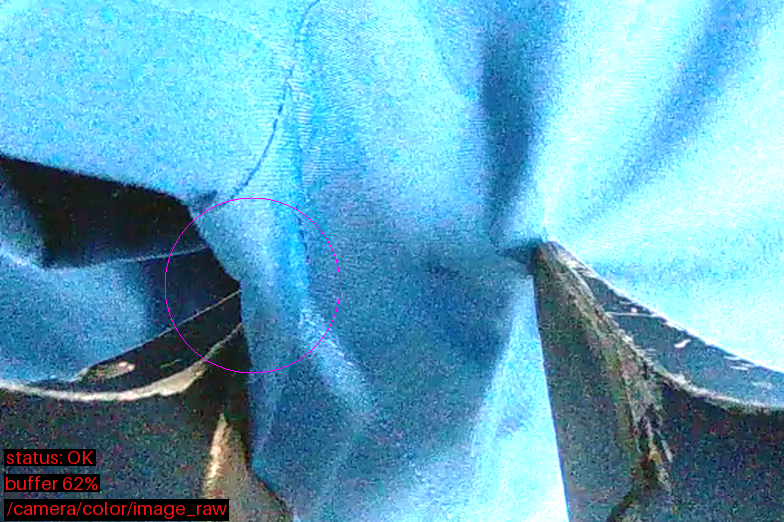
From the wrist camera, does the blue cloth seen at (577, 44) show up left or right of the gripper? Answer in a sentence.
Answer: From the hand's current position, the blue cloth seen at (577, 44) is to the right.
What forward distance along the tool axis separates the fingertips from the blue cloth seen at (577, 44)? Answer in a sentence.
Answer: For the fingertips to be even with the blue cloth seen at (577, 44), the arm must advance 1.0 inches.
